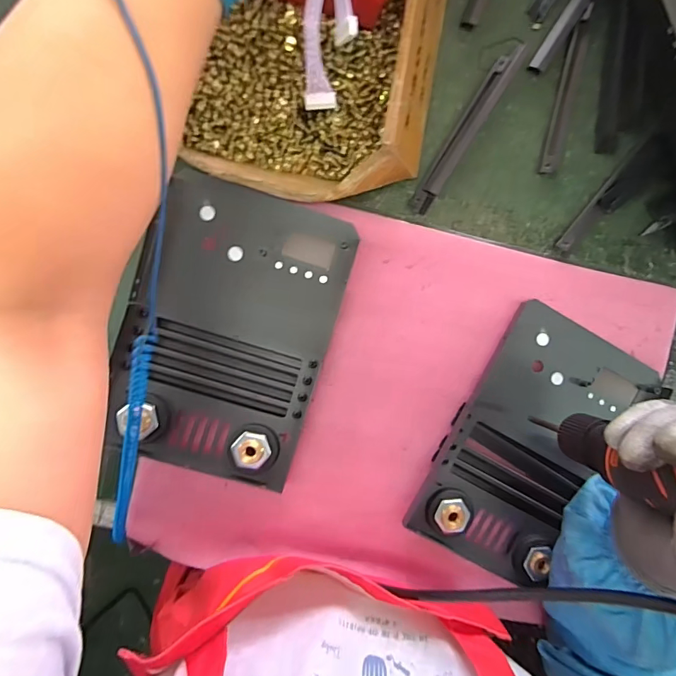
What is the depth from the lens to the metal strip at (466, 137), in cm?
36.0
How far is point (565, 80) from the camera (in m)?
0.363
